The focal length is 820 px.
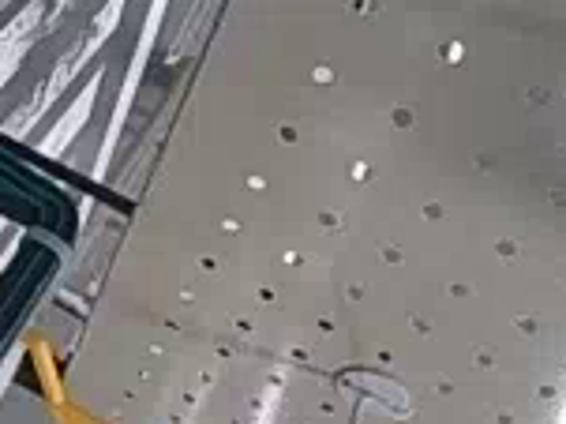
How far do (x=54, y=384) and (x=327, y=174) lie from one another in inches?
5.17

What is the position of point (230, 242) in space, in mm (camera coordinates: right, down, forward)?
(-23, 13, 348)

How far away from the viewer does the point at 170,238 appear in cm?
35.8

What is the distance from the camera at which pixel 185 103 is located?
303mm

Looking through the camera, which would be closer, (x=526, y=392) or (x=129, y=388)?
(x=526, y=392)

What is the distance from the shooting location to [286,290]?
0.359m

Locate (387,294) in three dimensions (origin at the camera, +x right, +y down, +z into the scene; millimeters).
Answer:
(41, 34, 341)

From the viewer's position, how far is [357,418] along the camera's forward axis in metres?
0.377

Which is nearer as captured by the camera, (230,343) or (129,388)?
(230,343)

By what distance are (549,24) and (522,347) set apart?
142mm

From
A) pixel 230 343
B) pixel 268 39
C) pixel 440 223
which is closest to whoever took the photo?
pixel 268 39

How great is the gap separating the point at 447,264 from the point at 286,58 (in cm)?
10.3

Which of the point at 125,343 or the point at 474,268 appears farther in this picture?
the point at 125,343

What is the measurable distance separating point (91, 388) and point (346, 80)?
0.279 metres

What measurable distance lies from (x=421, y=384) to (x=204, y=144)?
5.93 inches

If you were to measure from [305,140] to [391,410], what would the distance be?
156 mm

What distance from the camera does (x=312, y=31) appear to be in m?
0.269

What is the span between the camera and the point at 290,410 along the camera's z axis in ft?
1.389

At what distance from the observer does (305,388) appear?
40.5cm

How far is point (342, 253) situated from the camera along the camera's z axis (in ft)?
1.094

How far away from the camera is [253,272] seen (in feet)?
1.172

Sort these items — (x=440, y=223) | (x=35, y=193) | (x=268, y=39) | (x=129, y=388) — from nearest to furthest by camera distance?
(x=35, y=193)
(x=268, y=39)
(x=440, y=223)
(x=129, y=388)

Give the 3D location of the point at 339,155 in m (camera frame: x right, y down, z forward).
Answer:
(0.019, -0.020, 0.300)
